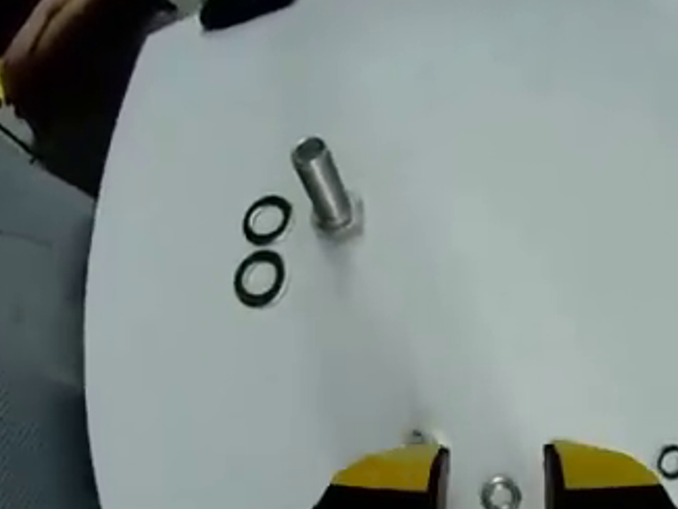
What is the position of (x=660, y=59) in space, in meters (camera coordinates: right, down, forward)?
(0.257, -0.171, 0.273)

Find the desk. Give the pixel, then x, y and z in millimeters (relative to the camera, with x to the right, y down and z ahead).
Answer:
[656,170], at (202, -57, 230)

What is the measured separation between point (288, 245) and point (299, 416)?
102 mm

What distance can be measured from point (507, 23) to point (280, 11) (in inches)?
9.14

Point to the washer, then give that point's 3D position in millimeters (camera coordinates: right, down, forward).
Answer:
(501,495), at (70, 117, 179)

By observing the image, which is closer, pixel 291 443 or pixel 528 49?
pixel 291 443

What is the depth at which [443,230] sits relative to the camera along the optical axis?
0.249m

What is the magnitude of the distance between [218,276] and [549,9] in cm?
35.6

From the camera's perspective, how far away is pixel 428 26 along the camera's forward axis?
1.126 feet

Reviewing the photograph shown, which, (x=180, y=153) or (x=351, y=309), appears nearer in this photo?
(x=351, y=309)

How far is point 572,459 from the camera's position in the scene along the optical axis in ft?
0.274

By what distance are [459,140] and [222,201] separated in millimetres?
168

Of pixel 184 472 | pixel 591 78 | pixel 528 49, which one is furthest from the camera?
pixel 528 49

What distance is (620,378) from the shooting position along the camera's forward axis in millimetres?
185

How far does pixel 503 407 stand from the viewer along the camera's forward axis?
0.197 metres

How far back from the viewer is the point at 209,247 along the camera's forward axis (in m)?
0.289

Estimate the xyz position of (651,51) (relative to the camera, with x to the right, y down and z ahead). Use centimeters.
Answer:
(25.4, -18.1, 27.9)

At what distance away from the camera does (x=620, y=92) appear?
26.5cm

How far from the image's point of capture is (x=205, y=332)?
261 millimetres
